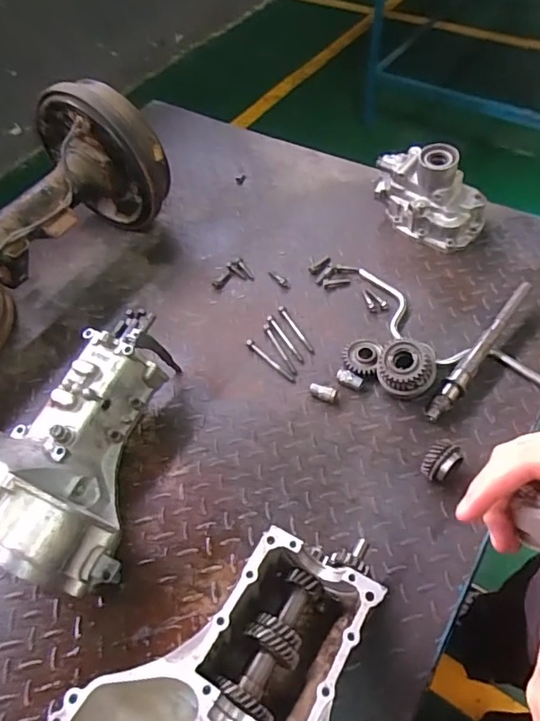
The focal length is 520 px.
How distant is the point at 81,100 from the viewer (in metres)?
0.835

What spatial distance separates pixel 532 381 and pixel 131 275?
69.8 cm

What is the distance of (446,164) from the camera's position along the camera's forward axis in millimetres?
881

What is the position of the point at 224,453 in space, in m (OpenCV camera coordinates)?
(-0.065, 0.133, 0.748)

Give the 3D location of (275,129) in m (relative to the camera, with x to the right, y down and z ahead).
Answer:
(0.026, -1.021, 2.320)

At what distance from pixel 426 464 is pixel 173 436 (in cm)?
35.8

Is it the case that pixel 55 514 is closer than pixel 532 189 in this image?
Yes

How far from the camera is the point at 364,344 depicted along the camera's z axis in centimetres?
82.0

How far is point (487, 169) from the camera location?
2077 millimetres

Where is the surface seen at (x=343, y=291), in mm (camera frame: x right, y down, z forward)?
(127, -120, 910)

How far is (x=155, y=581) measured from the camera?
0.652 m

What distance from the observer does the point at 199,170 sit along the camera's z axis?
1097 mm

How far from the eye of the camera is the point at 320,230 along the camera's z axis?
0.997 metres

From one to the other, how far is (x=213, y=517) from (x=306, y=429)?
180 mm

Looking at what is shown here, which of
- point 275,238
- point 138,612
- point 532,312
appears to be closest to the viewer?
point 138,612

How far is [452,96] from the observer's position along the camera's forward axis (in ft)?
6.583

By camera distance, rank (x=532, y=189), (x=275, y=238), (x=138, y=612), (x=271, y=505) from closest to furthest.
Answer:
(x=138, y=612) → (x=271, y=505) → (x=275, y=238) → (x=532, y=189)

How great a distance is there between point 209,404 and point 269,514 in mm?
194

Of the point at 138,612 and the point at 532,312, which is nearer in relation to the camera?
the point at 138,612

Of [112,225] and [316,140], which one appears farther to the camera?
[316,140]

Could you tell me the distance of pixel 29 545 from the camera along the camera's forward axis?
561 mm

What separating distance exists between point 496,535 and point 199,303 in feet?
2.325

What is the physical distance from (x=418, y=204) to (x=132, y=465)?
25.69 inches
